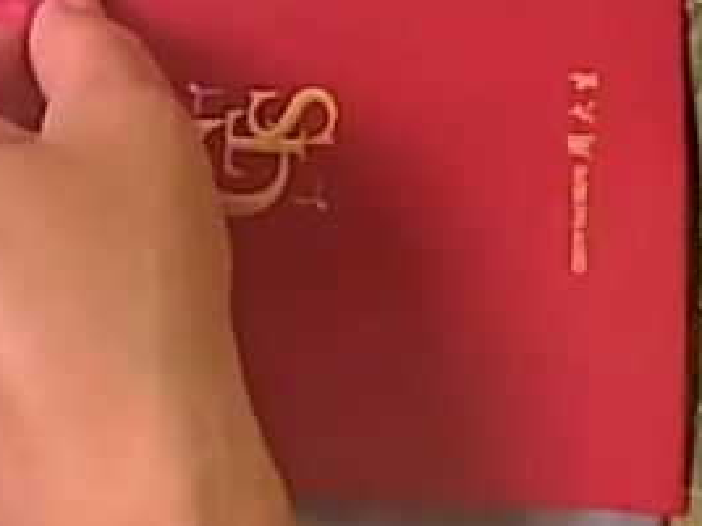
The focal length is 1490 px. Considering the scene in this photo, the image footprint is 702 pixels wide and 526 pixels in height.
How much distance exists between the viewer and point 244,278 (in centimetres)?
30.9

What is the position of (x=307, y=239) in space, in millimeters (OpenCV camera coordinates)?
(-9, -5, 309)

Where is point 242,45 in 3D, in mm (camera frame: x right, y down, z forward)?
(-23, -45, 309)

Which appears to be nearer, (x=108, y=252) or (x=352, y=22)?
(x=108, y=252)

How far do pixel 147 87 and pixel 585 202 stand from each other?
0.10 meters

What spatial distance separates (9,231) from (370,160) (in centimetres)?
9.2

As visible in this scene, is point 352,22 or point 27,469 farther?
point 352,22

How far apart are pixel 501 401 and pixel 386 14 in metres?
0.08

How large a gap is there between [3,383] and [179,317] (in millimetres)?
30

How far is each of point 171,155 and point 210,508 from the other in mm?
61

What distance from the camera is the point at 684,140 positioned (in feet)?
1.03

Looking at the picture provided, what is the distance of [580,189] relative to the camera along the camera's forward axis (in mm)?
313

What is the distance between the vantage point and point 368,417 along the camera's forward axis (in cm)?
30.6

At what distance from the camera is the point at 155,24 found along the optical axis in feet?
1.01

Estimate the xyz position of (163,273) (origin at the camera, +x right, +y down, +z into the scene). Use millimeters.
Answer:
(-31, 2, 247)

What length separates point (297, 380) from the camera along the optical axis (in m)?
0.31

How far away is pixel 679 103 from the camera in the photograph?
31.4cm

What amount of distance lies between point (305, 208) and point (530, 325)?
5.2 cm

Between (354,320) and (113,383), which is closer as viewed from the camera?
(113,383)

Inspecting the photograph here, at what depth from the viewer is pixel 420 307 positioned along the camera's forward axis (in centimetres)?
30.9

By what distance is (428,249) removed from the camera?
31.0cm
